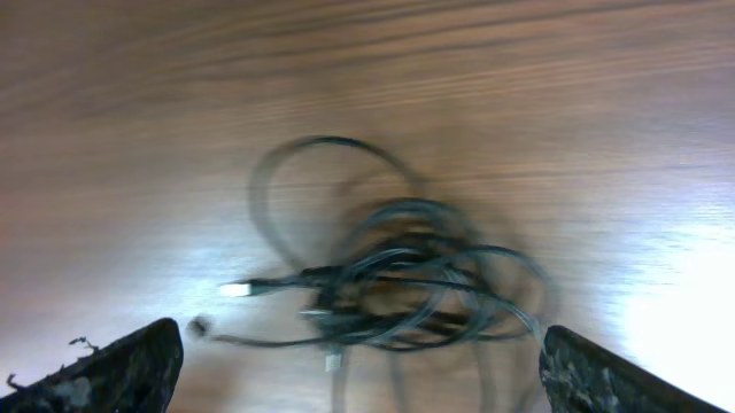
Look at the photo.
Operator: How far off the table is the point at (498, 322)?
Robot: 0 mm
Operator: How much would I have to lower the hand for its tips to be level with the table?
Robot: 136 mm
